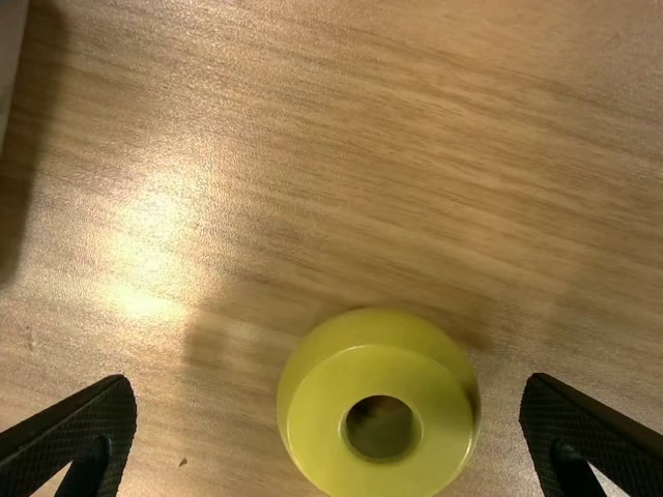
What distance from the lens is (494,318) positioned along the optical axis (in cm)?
10.4

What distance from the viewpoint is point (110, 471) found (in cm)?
8.5

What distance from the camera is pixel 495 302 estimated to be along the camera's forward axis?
0.104 metres

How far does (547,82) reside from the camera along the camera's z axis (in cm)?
9.2

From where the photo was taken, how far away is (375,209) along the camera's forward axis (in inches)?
3.96

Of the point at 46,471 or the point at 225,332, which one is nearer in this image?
the point at 46,471

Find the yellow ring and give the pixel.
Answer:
(311,419)

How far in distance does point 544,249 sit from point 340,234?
2.02 inches

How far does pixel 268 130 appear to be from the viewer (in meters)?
0.098

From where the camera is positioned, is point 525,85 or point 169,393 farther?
point 169,393

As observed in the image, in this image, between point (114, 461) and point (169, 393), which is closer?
point (114, 461)

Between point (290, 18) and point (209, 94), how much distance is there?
0.086ft

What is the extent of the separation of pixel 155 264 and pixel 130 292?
11mm

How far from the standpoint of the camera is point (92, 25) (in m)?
0.096

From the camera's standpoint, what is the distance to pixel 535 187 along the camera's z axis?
0.319 feet

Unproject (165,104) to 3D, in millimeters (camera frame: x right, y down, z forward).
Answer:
(-39, -36, 99)

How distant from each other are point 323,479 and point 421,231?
64mm

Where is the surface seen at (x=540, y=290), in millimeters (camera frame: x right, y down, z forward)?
(55, 10, 102)
